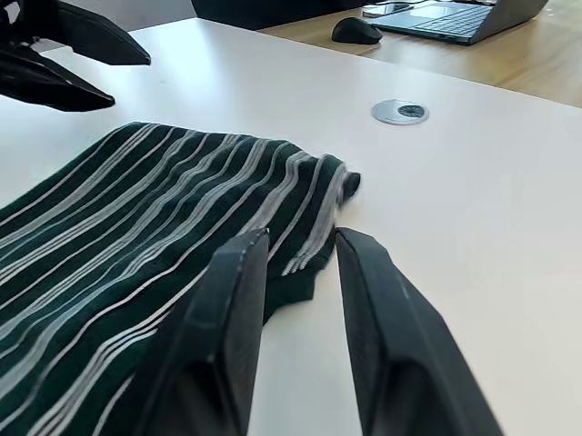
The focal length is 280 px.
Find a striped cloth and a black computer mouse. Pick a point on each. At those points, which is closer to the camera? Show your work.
Striped cloth: pixel (114, 236), depth ≈ 18.8 cm
Black computer mouse: pixel (352, 31), depth ≈ 50.0 cm
Compare the depths: 18.8 < 50.0
Closer to the camera: striped cloth
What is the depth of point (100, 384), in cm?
12.2
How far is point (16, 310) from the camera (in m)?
0.153
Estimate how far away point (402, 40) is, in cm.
50.0
